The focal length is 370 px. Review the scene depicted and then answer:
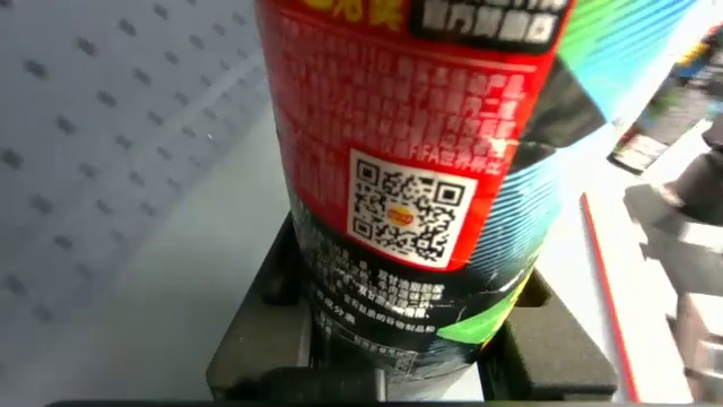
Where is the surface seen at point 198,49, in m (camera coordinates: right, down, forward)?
(-0.109, -0.110, 0.249)

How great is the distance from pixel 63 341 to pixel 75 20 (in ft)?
0.48

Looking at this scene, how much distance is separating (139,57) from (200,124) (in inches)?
2.74

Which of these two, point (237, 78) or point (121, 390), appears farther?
point (237, 78)

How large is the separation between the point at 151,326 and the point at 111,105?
115mm

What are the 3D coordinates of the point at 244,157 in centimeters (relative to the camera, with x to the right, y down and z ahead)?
(-9.1, -4.2, 29.1)

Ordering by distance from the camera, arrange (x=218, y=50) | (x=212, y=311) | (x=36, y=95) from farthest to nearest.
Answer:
(x=218, y=50) > (x=212, y=311) > (x=36, y=95)

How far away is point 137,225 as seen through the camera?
8.77 inches

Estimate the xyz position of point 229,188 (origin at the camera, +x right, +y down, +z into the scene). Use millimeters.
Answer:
(-93, -17, 264)

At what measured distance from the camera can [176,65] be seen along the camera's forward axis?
23.3 cm

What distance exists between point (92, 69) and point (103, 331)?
127mm

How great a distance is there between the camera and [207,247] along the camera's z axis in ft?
0.74

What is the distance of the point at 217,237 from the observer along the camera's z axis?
23.1 centimetres

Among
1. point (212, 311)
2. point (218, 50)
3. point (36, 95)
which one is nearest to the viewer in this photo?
point (36, 95)

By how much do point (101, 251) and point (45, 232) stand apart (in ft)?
0.11

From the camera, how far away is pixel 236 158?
0.948 feet

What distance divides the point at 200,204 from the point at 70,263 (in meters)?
0.08

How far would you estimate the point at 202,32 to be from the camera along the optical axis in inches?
9.86

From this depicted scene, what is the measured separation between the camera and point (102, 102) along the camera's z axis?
0.607 feet

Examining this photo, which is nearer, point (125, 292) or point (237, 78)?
point (125, 292)

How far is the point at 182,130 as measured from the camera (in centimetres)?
25.0

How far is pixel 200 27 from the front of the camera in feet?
0.81
